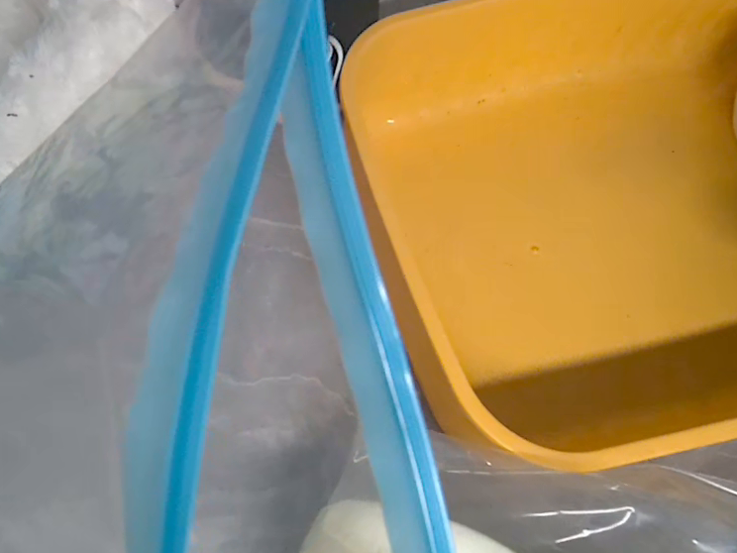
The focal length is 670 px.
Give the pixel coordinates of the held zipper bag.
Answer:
[44, 455]

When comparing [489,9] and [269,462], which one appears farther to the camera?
[489,9]

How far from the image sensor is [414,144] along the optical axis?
1.503 feet

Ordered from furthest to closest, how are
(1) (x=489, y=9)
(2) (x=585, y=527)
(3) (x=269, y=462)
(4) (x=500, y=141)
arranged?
(4) (x=500, y=141), (1) (x=489, y=9), (2) (x=585, y=527), (3) (x=269, y=462)

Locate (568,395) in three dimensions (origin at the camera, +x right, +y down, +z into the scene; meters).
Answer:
(0.104, 0.064, 0.412)

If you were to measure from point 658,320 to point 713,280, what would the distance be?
45 mm

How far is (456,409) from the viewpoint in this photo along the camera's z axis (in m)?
0.323

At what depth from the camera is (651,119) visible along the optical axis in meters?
0.507

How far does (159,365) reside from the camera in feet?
0.269

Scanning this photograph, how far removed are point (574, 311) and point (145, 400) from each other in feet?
1.247

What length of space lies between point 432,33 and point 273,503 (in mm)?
268

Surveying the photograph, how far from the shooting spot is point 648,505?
0.399 metres

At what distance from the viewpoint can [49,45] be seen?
11.77 inches

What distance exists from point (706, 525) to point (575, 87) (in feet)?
0.861

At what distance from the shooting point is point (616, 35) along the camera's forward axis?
0.494 meters

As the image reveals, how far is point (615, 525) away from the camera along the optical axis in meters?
0.390

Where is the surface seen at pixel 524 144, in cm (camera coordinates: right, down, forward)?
(9.1, -7.7, 47.8)
